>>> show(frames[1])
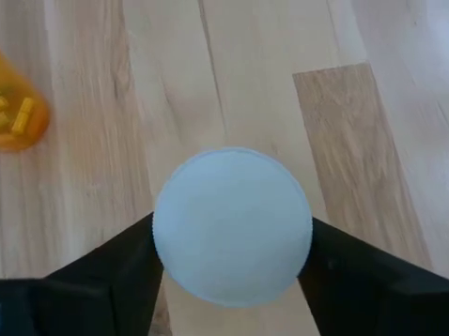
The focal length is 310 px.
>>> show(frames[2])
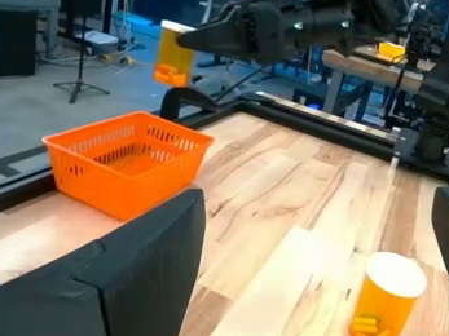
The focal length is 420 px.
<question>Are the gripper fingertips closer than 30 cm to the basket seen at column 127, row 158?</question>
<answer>No.</answer>
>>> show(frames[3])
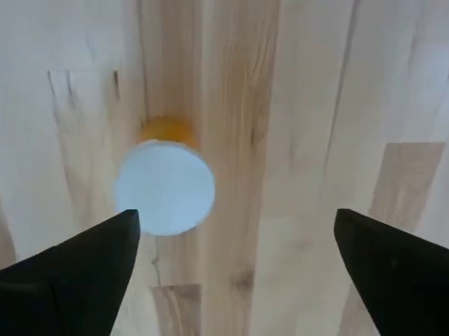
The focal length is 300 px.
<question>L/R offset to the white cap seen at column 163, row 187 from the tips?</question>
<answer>That's 3.1 cm to the left.</answer>
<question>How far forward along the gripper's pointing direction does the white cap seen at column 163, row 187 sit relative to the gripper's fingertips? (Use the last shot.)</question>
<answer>The white cap seen at column 163, row 187 is 2.6 cm ahead.</answer>
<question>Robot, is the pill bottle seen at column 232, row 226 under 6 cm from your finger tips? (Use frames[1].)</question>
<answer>Yes.</answer>
